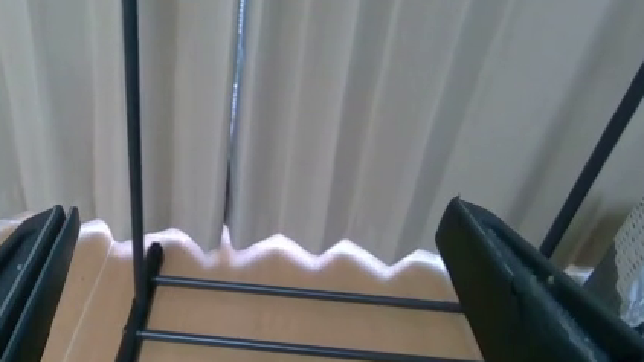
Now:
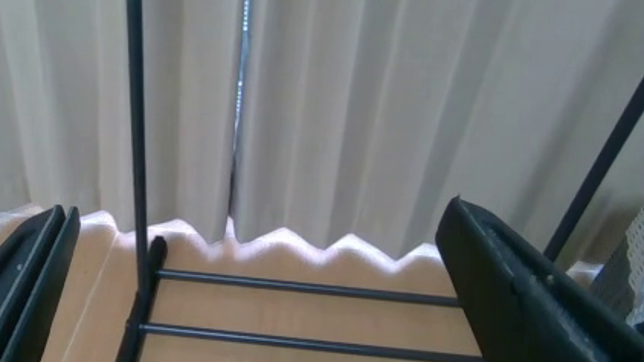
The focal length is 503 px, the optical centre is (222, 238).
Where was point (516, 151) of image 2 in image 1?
[508, 158]
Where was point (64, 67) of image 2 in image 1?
[62, 76]
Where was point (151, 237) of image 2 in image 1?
[148, 243]
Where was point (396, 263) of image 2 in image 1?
[390, 269]
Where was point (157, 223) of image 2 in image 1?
[153, 231]
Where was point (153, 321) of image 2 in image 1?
[150, 328]
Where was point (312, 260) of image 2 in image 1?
[307, 265]
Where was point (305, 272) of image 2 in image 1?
[301, 278]
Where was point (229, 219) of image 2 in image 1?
[225, 226]
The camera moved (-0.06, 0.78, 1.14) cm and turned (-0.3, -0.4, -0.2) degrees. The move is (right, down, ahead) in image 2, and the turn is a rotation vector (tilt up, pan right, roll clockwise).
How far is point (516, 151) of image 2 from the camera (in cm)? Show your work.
Same point in image 1: (508, 158)
Lens distortion: small
With the camera's turn undone = (508, 158) rotated by (0.3, 0.4, 0.2) degrees = (513, 156)
Shift in y = 156 − 151 = 5 px, too small to triangulate
Depth ≈ 102.9 cm
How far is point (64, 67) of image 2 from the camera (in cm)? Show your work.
Same point in image 1: (62, 76)
Lens distortion: small
With the camera's turn undone = (62, 76) rotated by (0.3, 0.4, 0.2) degrees = (66, 73)
Shift in y = 73 − 67 = 6 px, too small to triangulate
Depth ≈ 103.0 cm
